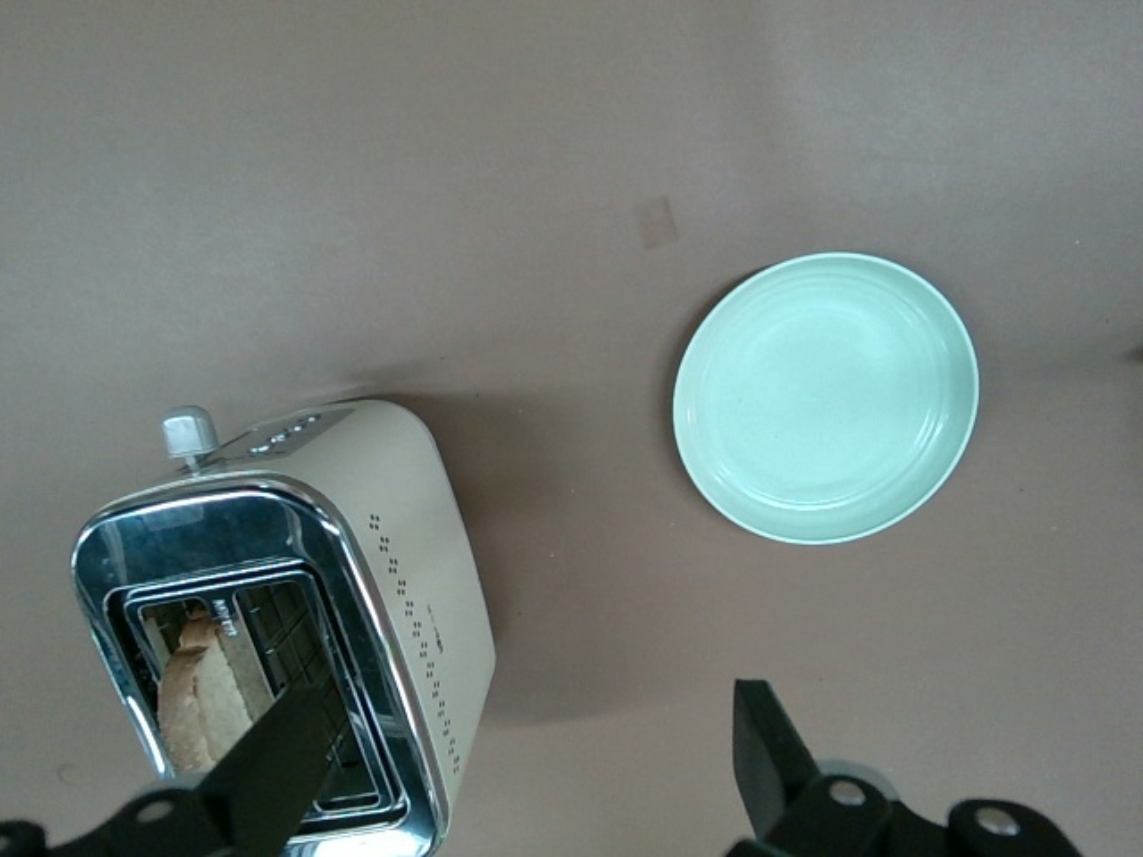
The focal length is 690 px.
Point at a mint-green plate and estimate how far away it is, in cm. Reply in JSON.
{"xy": [827, 388], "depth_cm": 47.2}
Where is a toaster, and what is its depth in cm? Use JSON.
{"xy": [311, 534], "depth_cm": 32.8}
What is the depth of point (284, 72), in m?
0.44
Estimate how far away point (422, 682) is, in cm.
37.5
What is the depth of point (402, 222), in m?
0.46
